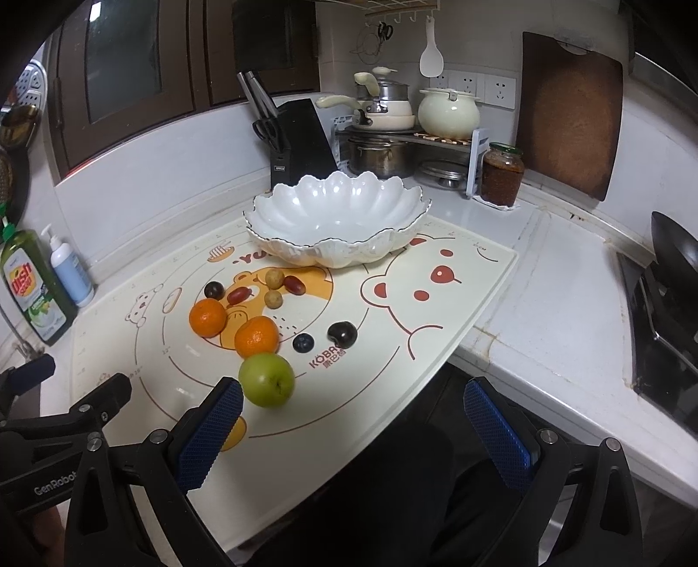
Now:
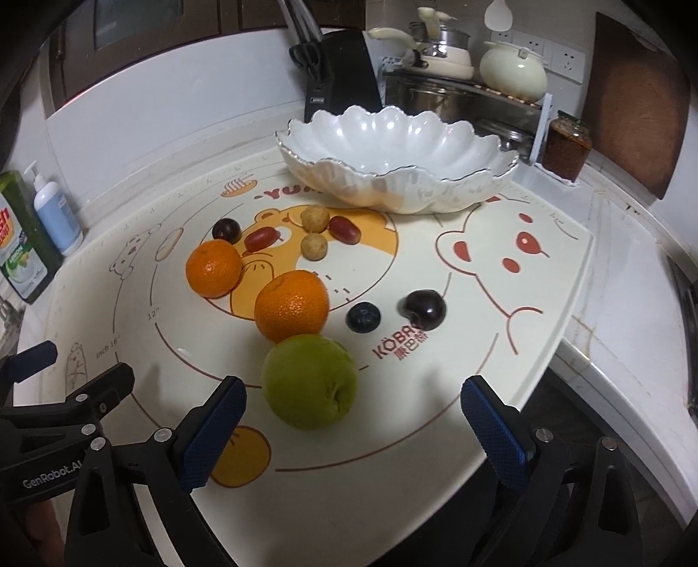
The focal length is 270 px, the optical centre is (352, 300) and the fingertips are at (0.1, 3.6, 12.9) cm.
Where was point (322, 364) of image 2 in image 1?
[270, 366]
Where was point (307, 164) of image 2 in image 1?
[264, 240]
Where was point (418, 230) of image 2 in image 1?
[349, 278]
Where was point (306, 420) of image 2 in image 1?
[263, 400]
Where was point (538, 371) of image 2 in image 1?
[432, 370]
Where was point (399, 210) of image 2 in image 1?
[332, 266]
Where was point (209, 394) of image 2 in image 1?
[205, 397]
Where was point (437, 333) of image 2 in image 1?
[352, 349]
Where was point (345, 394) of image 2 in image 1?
[284, 383]
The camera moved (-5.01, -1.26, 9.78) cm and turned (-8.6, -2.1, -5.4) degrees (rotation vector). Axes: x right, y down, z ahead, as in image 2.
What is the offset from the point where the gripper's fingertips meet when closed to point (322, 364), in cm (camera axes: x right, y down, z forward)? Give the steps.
Match in image 1: (270, 366)
Lens distortion: small
Without the rotation = (270, 366) rotated by (8.6, 2.1, 5.4) degrees = (279, 317)
Shift in y = 317 − 364 = -47 px
Pixels from centre = 317 − 300 = 17 px
Depth = (focal length × move down − pixels from centre × move ahead) ÷ shift = (270 × (-1.26) − 17 × 9.78) ÷ (-47) = (-340.2 − 166.26) ÷ (-47) = -506.46 ÷ (-47) = 10.8 cm
Right of the camera = (x − centre x) × depth ÷ focal length = (322 − 352) × 10.8 ÷ 270 = -1.2 cm
Down from the camera = (y − centre y) × depth ÷ focal length = (364 − 300) × 10.8 ÷ 270 = 2.6 cm
Offset = (right, down, depth) − fingertips = (-1.2, 2.6, 10.8) − (0.1, 3.6, 12.9) = (-1.3, -1.0, -2.1) cm
Between the fingers? maybe
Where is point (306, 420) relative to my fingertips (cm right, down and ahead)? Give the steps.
Match in image 1: (263, 400)
Lens distortion: small
Without the rotation = (263, 400) rotated by (8.6, 2.1, 5.4) degrees = (270, 347)
Shift in y = 347 − 420 = -73 px
Pixels from centre = 347 − 300 = 47 px
Depth = (focal length × move down − pixels from centre × move ahead) ÷ shift = (270 × (-1.26) − 47 × 9.78) ÷ (-73) = (-340.2 − 459.66) ÷ (-73) = -799.86 ÷ (-73) = 11.0 cm
Right of the camera ≈ -2.1 cm
Down from the camera ≈ 5.3 cm
Offset = (right, down, depth) − fingertips = (-2.1, 5.3, 11.0) − (0.1, 3.6, 12.9) = (-2.2, 1.7, -1.9) cm
Between the fingers? maybe
